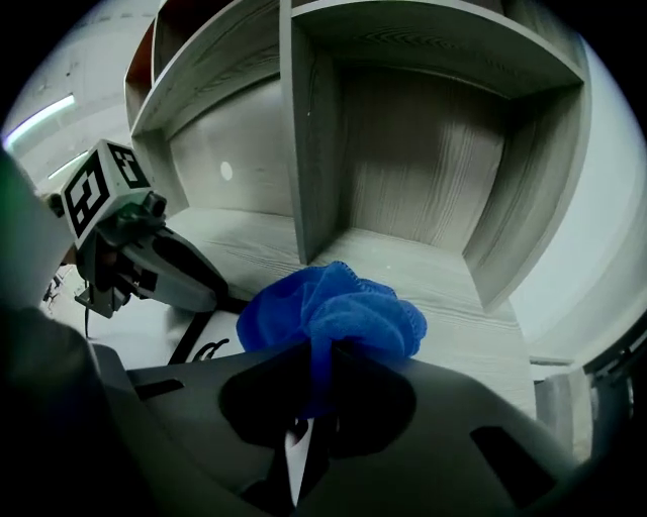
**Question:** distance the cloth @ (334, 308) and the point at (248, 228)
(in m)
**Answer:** about 0.275m

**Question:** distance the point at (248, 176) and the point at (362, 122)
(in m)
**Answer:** about 0.267m

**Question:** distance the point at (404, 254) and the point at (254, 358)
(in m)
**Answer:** about 0.230m

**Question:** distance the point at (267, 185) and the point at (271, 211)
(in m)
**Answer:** about 0.064m

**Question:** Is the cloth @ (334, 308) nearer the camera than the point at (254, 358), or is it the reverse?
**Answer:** the point at (254, 358)

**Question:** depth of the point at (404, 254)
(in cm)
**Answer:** about 22.0cm

